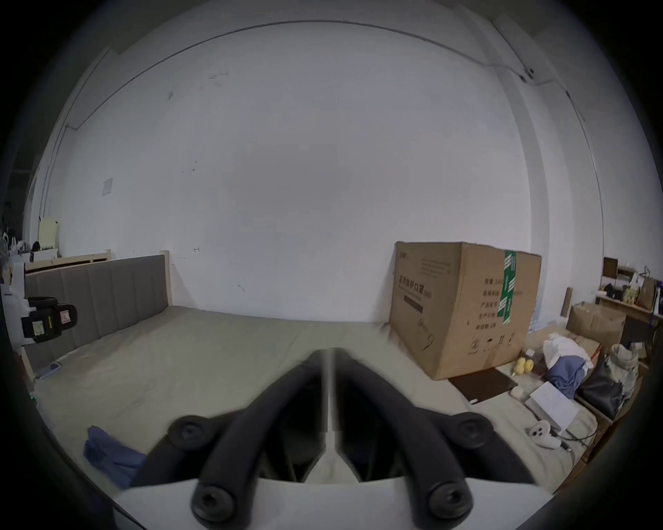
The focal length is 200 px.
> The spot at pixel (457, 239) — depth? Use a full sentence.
The spot at pixel (457, 239) sits 44.6 inches from the camera.
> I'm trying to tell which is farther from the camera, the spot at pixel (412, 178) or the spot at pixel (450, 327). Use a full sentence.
Of the two, the spot at pixel (412, 178) and the spot at pixel (450, 327), the farther is the spot at pixel (412, 178).
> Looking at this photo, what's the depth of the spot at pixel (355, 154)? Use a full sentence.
As far as I can tell, the spot at pixel (355, 154) is 41.4 inches from the camera.
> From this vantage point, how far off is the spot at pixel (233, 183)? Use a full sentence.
Relative to the camera, the spot at pixel (233, 183) sits at a depth of 41.0 inches.
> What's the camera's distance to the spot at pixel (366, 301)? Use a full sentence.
The z-distance from the camera to the spot at pixel (366, 301) is 45.5 inches.
